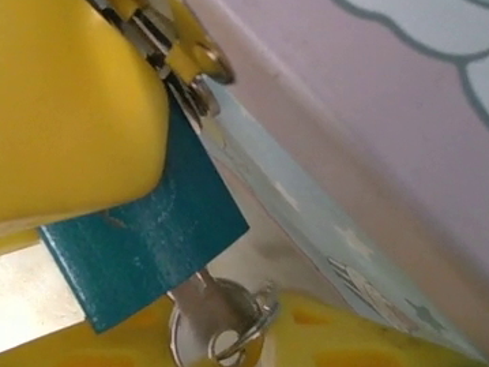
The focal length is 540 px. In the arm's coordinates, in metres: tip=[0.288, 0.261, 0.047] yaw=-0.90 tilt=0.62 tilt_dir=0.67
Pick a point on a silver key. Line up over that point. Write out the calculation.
Silver key: pixel (217, 333)
Where the gripper would land: (227, 316)
Offset right in the image ≈ -0.002 m
Offset up in the image ≈ 0.002 m
Image right, in the arm's axes = (cos(yaw), sin(yaw)) = (cos(-0.90), sin(-0.90)) = (0.622, -0.783)
Image up, in the arm's axes = (-sin(yaw), cos(yaw)) = (0.783, 0.622)
Move = offset right × image right + offset up × image up = -0.002 × (0.622, -0.783) + 0.002 × (0.783, 0.622) = (0.000, 0.003) m
New position = tip + move = (0.288, 0.261) + (0.000, 0.003) = (0.288, 0.264) m
Length of the move = √(0.000² + 0.003²) = 0.003 m
Lined up before moving (within 0.02 m)? 0.003 < 0.02, so yes
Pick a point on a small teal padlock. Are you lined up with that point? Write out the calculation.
Small teal padlock: pixel (149, 238)
Where the gripper would land: (227, 316)
Offset right in the image ≈ -0.010 m
Offset up in the image ≈ 0.014 m
Image right, in the arm's axes = (cos(yaw), sin(yaw)) = (cos(-0.90), sin(-0.90)) = (0.622, -0.783)
Image up, in the arm's axes = (-sin(yaw), cos(yaw)) = (0.783, 0.622)
Move = offset right × image right + offset up × image up = -0.010 × (0.622, -0.783) + 0.014 × (0.783, 0.622) = (0.005, 0.017) m
New position = tip + move = (0.288, 0.261) + (0.005, 0.017) = (0.293, 0.278) m
Length of the move = √(0.005² + 0.017²) = 0.018 m
Lined up (within 0.02 m)? 0.018 < 0.02, so yes
